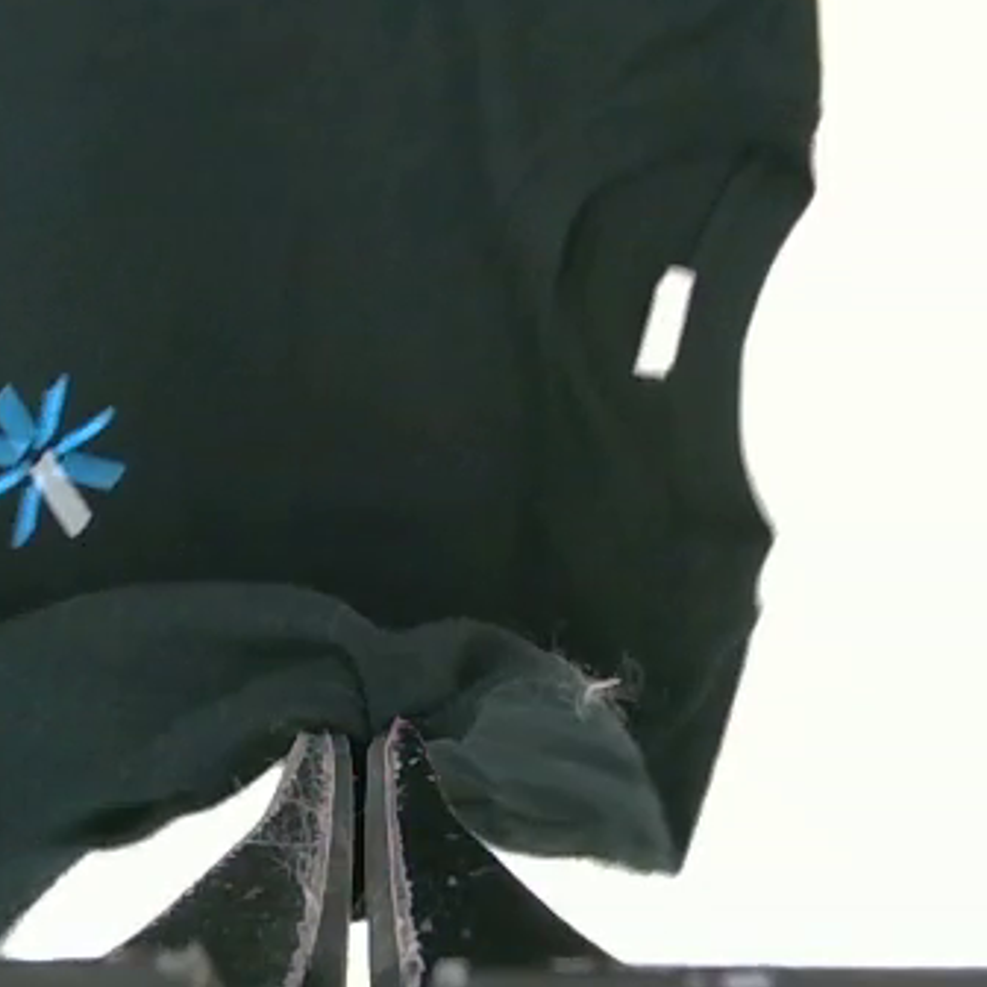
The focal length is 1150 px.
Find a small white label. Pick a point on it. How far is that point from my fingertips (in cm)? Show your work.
Where the fingertips would meet: pixel (361, 757), depth ≈ 14.9 cm
Small white label: pixel (671, 301), depth ≈ 39.2 cm
Ahead = object depth − fingertip depth = 39.2 − 14.9 = 24.3 cm
Right of the fingertips ≈ 10.3 cm
Down from the fingertips ≈ -12.2 cm
Total distance = √(ahead² + right² + down²) = √(24.3² + 10.3² + (-12.2)²) = 29.1 cm
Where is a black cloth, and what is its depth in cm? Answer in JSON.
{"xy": [286, 198], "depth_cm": 39.5}
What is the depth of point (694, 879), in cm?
37.3
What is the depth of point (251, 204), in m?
0.395
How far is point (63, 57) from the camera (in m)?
0.401
